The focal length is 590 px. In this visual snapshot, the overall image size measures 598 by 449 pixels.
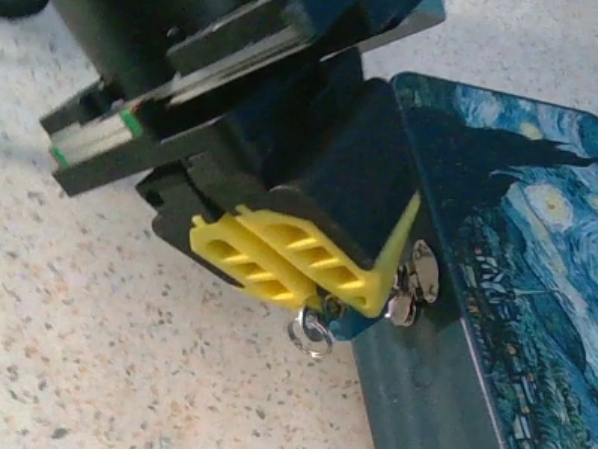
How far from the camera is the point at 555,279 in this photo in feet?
0.69

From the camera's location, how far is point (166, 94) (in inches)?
5.49

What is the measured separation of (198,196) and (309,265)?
0.120 ft

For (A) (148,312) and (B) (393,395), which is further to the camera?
(A) (148,312)

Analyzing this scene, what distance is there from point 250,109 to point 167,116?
0.071 feet

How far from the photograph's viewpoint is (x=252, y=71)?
137mm

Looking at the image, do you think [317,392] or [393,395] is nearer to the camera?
[393,395]

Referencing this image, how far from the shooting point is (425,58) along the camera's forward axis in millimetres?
396

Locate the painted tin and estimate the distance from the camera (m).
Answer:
(592, 323), 0.204 m

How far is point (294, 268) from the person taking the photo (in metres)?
0.18

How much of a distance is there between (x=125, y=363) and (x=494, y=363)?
134mm

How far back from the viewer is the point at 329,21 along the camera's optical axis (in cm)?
11.5

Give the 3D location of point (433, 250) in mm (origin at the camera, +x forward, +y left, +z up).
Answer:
(200, -46, -9)

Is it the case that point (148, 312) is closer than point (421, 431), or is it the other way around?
point (421, 431)

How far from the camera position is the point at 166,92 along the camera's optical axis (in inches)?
5.48

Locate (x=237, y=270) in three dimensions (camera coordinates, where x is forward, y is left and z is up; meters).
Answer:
(0.179, 0.019, -0.014)

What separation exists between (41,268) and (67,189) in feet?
0.25

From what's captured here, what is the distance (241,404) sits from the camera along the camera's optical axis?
227mm
